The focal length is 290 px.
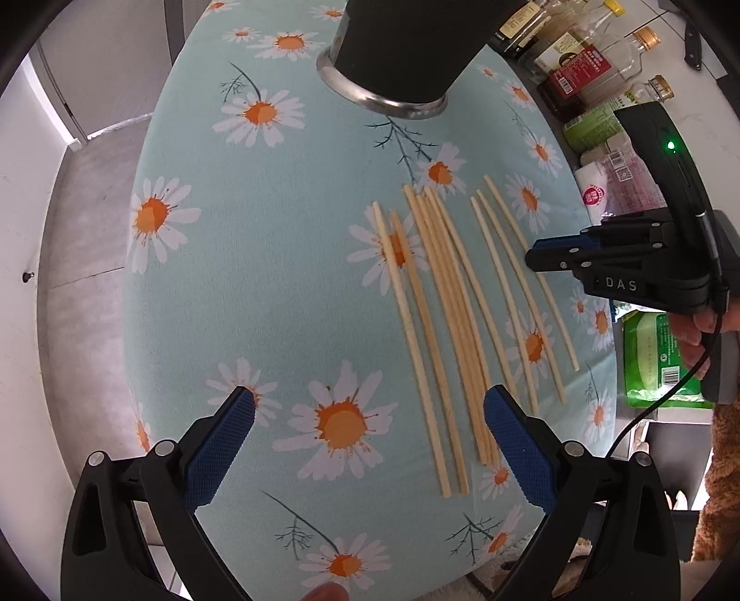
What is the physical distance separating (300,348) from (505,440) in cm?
10.4

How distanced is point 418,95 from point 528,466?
238mm

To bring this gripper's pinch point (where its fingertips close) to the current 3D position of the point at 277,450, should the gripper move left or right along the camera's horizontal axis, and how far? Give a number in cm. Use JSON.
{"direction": "left", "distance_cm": 4.9}

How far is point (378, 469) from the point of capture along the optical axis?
146mm

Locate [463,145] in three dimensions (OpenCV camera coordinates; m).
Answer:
(0.076, -0.137, 0.202)

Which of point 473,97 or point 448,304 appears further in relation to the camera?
point 473,97

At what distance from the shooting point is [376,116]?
0.585ft

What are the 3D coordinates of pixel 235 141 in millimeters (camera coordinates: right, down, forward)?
(-86, -106, 142)

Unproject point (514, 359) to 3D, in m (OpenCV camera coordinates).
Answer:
(0.104, 0.037, 0.188)

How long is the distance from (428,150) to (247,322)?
0.567 feet

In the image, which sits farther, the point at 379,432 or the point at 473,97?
the point at 473,97

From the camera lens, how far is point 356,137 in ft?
0.557

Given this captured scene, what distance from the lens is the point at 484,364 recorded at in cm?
17.5

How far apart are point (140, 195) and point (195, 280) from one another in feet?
0.236

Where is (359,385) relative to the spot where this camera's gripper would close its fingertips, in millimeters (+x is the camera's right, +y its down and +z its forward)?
(-6, 6, 19)

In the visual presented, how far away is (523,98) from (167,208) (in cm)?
41.2

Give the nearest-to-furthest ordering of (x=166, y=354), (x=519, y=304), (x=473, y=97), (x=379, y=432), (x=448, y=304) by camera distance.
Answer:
(x=166, y=354) → (x=379, y=432) → (x=448, y=304) → (x=519, y=304) → (x=473, y=97)

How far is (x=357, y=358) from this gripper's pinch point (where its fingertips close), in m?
0.024

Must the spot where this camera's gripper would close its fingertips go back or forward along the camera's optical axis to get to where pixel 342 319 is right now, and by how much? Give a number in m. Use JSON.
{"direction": "forward", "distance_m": 0.021}

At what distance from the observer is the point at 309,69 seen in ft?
0.546

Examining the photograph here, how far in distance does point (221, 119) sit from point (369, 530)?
0.282 metres

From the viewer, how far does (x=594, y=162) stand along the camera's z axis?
0.769 feet

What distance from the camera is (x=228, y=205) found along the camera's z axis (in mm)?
138

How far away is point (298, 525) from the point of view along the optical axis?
0.126m

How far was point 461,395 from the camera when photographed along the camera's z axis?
16.9 cm

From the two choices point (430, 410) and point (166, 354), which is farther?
point (430, 410)

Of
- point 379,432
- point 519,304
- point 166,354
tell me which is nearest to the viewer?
point 166,354
